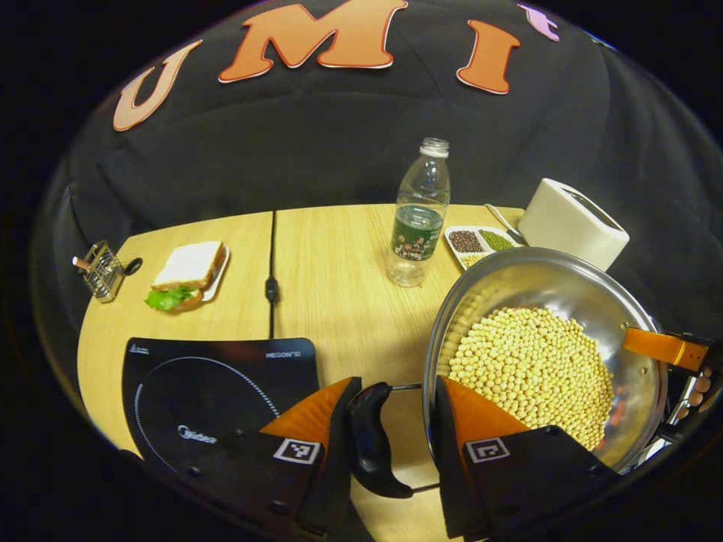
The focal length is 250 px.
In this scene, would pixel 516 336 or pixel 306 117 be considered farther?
pixel 306 117

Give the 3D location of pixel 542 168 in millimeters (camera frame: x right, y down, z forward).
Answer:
(502, -340, 482)

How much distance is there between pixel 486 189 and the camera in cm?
54.1

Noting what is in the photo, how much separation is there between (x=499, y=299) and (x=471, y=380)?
0.295ft

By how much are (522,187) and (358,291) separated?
58.4 cm

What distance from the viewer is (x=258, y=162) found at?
43.1cm

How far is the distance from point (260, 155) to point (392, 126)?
0.282m

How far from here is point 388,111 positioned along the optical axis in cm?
38.3

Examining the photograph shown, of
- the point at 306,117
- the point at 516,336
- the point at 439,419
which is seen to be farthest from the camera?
the point at 306,117

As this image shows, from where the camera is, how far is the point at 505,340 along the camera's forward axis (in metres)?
0.176

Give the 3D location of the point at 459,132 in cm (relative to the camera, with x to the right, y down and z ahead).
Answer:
(20.7, -35.6, 42.0)

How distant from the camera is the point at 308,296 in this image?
320mm

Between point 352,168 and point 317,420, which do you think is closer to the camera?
point 317,420

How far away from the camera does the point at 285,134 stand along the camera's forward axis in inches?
15.55

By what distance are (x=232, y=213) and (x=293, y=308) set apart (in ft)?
1.222

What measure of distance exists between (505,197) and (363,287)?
1.733 feet

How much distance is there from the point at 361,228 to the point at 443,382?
0.378 meters

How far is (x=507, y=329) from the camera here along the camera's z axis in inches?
7.25

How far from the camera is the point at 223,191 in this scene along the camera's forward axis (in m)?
0.462

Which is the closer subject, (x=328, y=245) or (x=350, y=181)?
(x=328, y=245)

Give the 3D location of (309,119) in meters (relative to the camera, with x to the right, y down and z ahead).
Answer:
(-0.114, -0.337, 0.378)

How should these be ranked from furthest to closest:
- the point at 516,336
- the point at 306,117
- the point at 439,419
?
the point at 306,117, the point at 516,336, the point at 439,419

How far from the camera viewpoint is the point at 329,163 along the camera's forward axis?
1.525 feet
